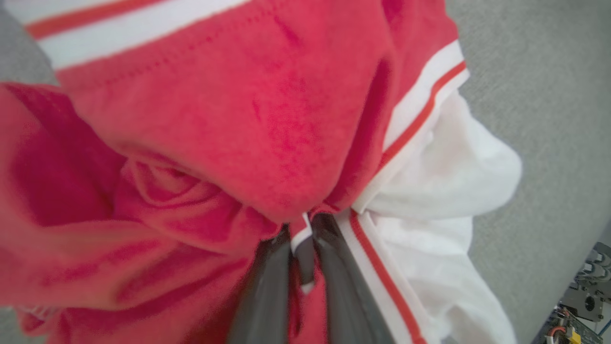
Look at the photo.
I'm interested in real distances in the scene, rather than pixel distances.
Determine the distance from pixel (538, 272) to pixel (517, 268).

Approx. 18 mm

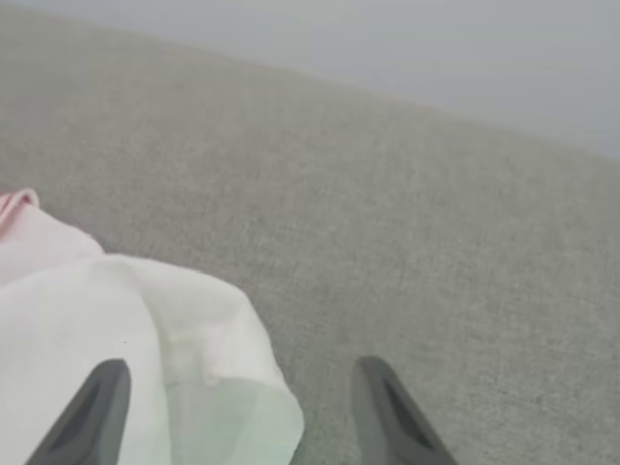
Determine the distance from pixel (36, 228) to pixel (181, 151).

Approx. 80 mm

